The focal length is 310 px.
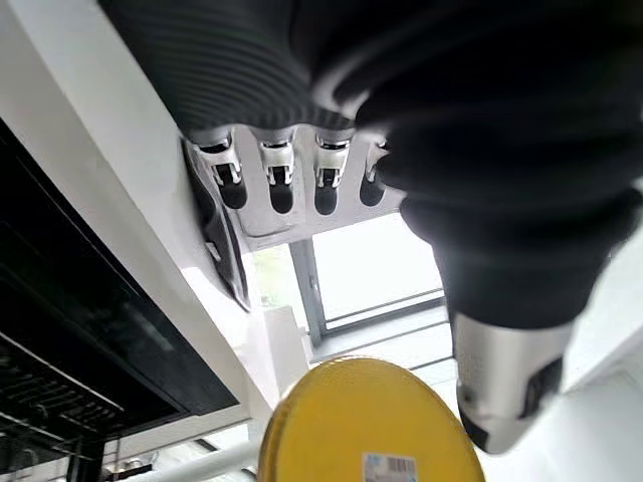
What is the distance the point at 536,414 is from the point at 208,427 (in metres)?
0.608

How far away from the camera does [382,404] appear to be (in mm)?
250

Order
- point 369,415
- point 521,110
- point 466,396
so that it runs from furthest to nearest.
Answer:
point 369,415 → point 466,396 → point 521,110

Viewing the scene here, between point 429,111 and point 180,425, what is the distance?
2.071 ft

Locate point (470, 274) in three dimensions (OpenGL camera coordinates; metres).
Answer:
(0.029, -0.003, -0.062)

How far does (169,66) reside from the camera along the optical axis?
6.2cm

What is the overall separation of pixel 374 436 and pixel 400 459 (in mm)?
24

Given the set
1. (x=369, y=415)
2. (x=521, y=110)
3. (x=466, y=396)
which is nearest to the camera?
(x=521, y=110)

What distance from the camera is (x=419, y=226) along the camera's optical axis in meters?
0.067

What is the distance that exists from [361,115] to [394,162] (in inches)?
0.45

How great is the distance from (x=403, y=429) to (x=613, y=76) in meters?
0.258

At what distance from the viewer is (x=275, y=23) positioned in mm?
52

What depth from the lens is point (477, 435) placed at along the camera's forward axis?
98 millimetres

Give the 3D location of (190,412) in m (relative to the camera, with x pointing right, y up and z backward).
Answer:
(-0.220, -0.249, -0.506)

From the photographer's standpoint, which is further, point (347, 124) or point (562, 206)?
point (347, 124)

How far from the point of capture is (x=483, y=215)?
0.184 feet

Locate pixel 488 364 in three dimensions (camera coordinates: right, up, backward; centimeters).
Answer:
(4.2, -2.7, -7.9)

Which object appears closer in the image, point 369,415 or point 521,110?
point 521,110

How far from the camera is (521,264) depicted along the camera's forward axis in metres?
0.056

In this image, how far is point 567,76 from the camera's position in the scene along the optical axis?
0.134 feet

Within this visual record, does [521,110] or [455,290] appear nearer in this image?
[521,110]

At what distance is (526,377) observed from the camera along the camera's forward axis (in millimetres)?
75

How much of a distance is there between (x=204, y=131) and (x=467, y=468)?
289 mm
